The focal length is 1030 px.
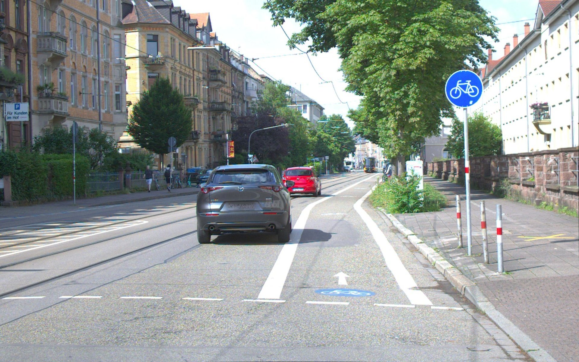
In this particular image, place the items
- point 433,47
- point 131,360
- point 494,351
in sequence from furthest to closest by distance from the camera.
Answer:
1. point 433,47
2. point 494,351
3. point 131,360

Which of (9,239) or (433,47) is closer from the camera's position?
(9,239)

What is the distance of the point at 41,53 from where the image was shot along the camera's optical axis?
62.7 meters

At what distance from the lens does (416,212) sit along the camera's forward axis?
29.5m

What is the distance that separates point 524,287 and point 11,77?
4281 cm

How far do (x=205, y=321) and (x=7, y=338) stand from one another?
6.34ft

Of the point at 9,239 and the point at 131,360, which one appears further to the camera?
the point at 9,239

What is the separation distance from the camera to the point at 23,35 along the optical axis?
60296 mm

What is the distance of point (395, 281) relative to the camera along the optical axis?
13940mm

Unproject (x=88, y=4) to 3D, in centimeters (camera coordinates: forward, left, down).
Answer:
(7275, 1402, -1204)

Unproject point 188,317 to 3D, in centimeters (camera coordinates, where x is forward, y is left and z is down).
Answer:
(1021, 97, 138)

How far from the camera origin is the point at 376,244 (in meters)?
19.7

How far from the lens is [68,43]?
65.0 metres

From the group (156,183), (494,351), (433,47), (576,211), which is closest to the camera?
(494,351)

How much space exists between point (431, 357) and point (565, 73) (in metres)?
58.9

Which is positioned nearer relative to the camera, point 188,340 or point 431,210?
point 188,340

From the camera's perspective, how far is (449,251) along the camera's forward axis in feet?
56.6

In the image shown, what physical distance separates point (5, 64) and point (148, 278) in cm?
4143

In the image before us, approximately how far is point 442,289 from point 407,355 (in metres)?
4.97

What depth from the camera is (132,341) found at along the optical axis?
888 cm

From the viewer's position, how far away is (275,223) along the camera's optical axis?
62.4 ft

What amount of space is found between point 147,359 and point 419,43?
29320mm

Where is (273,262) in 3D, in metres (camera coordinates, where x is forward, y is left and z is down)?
(15.88, 0.22, 1.30)
